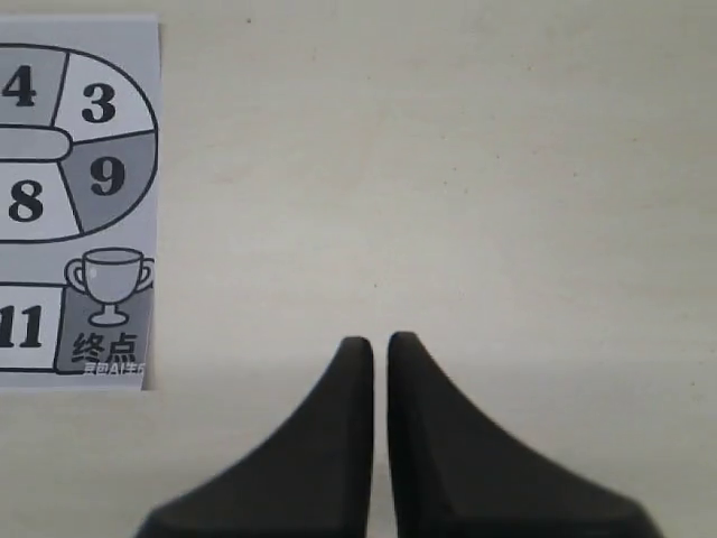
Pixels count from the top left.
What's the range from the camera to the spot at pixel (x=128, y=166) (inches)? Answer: Looks like 12.4 inches.
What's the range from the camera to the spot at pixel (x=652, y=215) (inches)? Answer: Looks like 12.5 inches.
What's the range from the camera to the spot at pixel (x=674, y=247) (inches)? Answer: Looks like 12.4 inches.
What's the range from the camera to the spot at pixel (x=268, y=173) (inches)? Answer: Looks like 12.4 inches.
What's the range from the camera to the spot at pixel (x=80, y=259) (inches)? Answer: Looks like 12.2 inches.
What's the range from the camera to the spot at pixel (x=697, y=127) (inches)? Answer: Looks like 12.6 inches.
